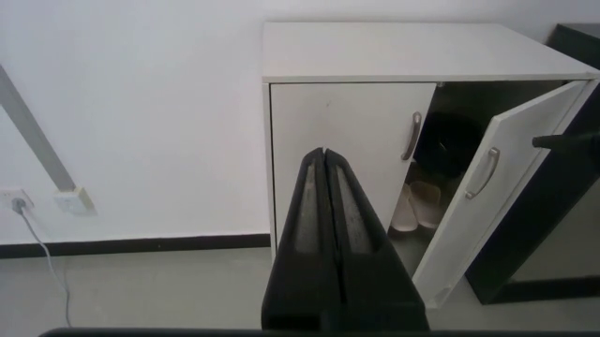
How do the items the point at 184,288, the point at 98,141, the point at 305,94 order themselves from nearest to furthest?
the point at 305,94 < the point at 98,141 < the point at 184,288

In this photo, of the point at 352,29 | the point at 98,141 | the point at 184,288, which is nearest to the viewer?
the point at 352,29

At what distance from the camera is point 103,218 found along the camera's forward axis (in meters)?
1.052

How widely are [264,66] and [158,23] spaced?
37.7 cm

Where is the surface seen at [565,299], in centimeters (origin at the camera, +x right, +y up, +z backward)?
(97.6, -46.6, -113.0)

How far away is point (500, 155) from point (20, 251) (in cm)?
150.7

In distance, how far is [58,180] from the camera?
35.91 inches

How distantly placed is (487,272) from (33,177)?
4.794 feet

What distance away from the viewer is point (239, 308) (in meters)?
1.046

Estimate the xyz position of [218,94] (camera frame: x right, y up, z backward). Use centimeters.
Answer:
(-20.7, 20.2, -79.7)

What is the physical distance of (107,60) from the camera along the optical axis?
0.724 meters

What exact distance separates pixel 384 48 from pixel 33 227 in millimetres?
1248

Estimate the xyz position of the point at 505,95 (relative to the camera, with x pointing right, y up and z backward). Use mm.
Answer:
(463, 171, -689)

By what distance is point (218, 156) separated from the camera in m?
0.923

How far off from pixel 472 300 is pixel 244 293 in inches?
32.43

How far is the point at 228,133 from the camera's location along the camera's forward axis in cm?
87.5

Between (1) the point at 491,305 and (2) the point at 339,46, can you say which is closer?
(2) the point at 339,46

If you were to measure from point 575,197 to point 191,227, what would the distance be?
3.672 ft

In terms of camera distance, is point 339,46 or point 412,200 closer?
point 339,46

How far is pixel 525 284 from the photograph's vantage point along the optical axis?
3.397ft

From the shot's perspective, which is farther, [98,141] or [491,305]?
[491,305]

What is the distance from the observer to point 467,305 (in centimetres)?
110.0

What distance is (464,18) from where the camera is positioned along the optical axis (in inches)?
28.91
